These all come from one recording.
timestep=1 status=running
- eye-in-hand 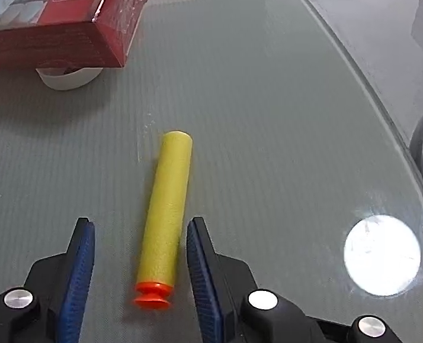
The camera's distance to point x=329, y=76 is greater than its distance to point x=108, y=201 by 4 centimetres.
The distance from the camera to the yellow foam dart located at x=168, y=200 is 13 centimetres.
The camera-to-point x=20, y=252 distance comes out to 13 centimetres.
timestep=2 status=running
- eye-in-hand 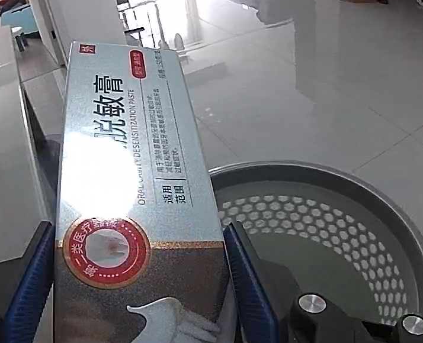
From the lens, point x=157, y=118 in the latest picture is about 13 centimetres away.
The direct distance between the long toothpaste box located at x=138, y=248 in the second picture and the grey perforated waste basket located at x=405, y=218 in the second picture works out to 26 centimetres.
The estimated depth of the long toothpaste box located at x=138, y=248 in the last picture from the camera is 10 centimetres.
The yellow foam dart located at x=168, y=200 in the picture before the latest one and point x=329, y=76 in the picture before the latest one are 12 centimetres apart.
